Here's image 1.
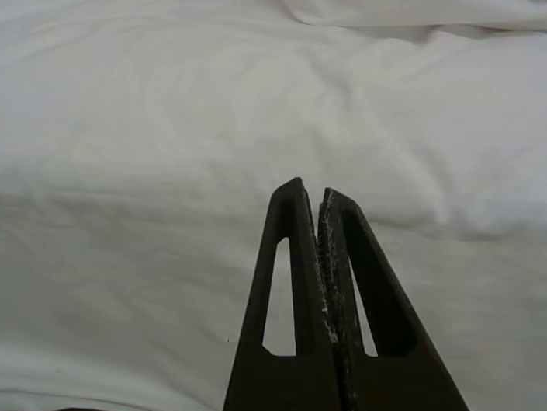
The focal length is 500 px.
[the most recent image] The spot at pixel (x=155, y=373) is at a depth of 43.3 centimetres.
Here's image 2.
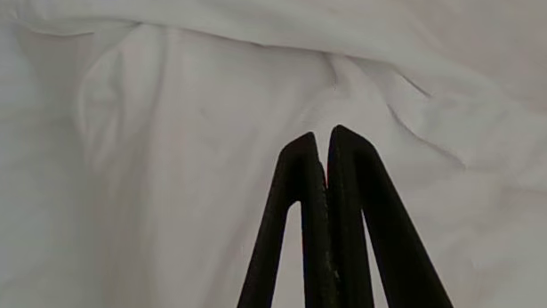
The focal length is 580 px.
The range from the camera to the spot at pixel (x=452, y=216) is 41.4 centimetres.
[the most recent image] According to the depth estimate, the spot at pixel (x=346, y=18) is 44.7 centimetres from the camera.
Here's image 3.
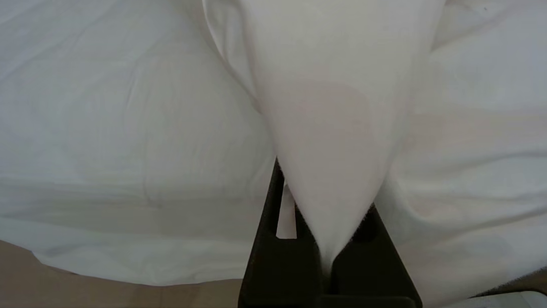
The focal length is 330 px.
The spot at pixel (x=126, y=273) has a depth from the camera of 52.4 centimetres.
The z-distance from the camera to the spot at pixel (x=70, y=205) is 37.9 centimetres.
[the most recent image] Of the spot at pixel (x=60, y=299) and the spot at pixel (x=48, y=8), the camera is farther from the spot at pixel (x=60, y=299).
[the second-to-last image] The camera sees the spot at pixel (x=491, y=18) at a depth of 75.5 centimetres.
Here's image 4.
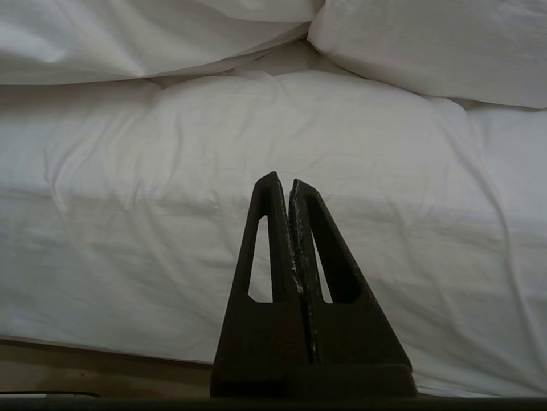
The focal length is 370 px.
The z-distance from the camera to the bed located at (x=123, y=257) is 32.6 centimetres.
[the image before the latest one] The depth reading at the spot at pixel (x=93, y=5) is 43.6 centimetres.
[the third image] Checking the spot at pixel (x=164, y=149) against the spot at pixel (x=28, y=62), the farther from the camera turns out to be the spot at pixel (x=28, y=62).
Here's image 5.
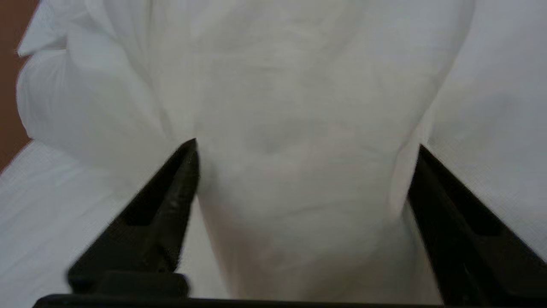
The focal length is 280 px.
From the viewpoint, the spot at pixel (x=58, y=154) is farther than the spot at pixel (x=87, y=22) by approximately 28.5 centimetres.
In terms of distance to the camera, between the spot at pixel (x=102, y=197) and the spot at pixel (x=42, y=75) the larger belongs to the spot at pixel (x=42, y=75).
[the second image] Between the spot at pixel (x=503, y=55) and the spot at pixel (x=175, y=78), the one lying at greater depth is the spot at pixel (x=503, y=55).
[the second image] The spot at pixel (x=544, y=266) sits 43.2 centimetres from the camera.
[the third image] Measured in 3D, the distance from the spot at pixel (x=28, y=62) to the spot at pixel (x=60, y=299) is 69.4 centimetres.
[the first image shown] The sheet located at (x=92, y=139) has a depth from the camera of 33.6 centimetres.
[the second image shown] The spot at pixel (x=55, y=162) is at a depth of 52.0 centimetres.
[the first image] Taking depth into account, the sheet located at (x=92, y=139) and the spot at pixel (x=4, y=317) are 20.4 centimetres apart.
